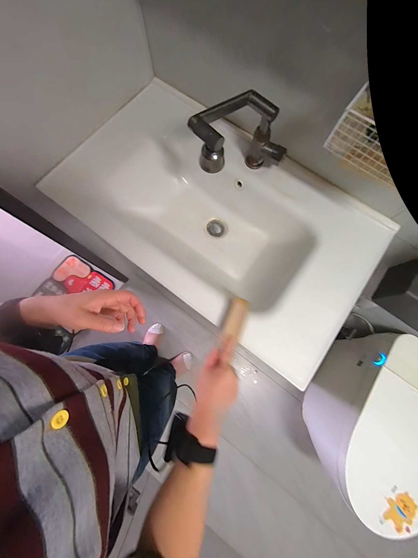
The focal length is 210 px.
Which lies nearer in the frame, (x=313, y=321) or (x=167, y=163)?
(x=313, y=321)

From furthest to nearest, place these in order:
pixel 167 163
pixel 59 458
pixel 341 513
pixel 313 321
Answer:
pixel 341 513
pixel 167 163
pixel 313 321
pixel 59 458

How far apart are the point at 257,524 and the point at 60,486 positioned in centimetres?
144.2

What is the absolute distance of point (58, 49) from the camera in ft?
1.805

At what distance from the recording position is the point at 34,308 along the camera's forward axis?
0.960ft

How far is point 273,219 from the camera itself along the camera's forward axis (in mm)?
600

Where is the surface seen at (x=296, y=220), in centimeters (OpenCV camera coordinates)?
(23.4, -15.6, 56.2)

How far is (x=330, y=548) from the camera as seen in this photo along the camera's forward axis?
0.953 meters

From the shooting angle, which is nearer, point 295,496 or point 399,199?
point 399,199

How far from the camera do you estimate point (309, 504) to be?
104.8 cm

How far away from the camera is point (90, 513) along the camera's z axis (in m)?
0.177

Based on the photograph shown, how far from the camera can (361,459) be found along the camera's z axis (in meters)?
0.756

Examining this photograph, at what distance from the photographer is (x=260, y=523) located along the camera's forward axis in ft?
3.488

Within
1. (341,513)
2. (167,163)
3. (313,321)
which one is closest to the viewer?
(313,321)

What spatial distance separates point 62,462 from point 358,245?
666 mm

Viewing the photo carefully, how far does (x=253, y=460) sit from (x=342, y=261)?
1210mm

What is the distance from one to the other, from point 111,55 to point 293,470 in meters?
1.915

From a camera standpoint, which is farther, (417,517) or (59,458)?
(417,517)

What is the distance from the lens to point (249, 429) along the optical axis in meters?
1.154

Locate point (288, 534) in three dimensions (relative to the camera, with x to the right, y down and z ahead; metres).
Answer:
(0.385, 1.241, 1.023)

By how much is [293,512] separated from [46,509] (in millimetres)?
1447

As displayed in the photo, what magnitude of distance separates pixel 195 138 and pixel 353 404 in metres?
1.118

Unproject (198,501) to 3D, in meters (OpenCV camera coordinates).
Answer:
(-0.015, 0.304, 0.288)
